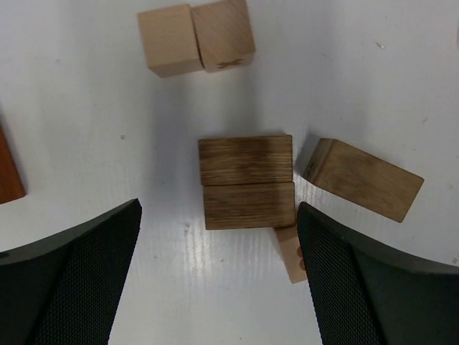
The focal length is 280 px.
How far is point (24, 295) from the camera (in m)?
0.07
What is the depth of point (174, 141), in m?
0.19
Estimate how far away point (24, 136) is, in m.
0.19
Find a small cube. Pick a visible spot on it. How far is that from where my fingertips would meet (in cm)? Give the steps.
Where the fingertips would meet: at (217, 207), depth ~ 14.9 cm
Small cube: at (171, 49), depth ~ 15.4 cm
Forward = object depth - fingertip depth = 15.4 - 14.9 = 0.5 cm
Right of the fingertips ~ -2.6 cm
Down from the fingertips ~ -8.6 cm
Distance = sqrt(forward**2 + right**2 + down**2) = sqrt(0.5**2 + (-2.6)**2 + (-8.6)**2) = 9.0 cm
